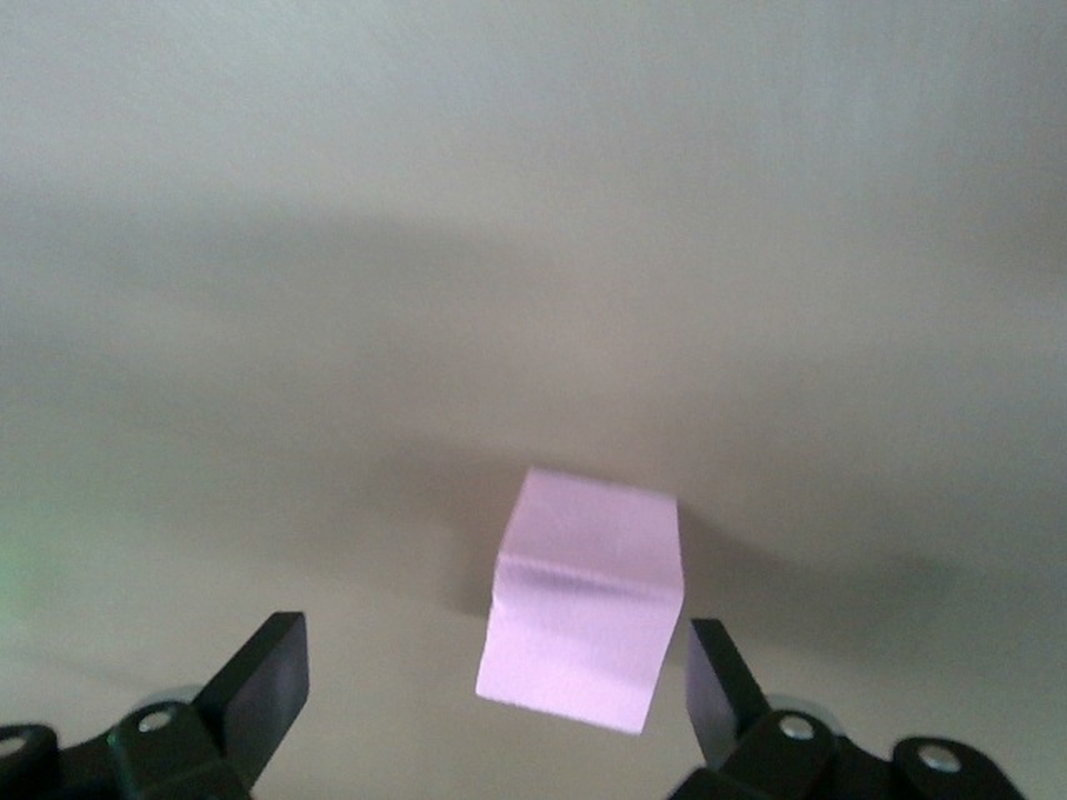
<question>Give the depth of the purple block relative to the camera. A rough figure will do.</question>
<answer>20 cm</answer>
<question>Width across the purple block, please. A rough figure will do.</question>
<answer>6 cm</answer>
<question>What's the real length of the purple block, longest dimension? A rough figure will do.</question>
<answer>8 cm</answer>
